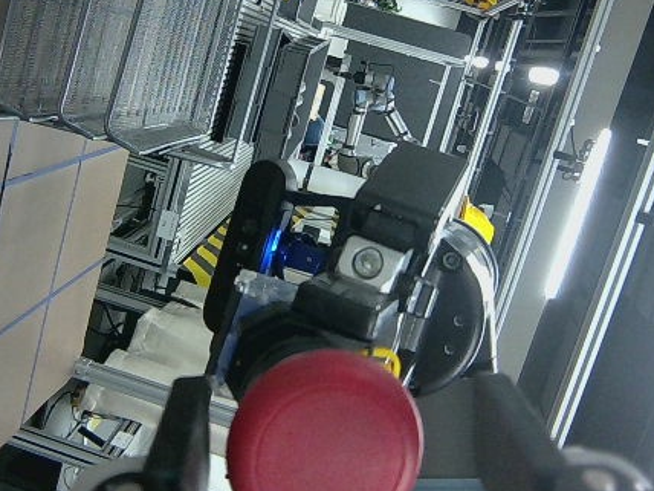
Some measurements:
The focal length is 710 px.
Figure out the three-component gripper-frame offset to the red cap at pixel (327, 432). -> Left 0.3 centimetres, down 0.6 centimetres, forward 0.1 centimetres
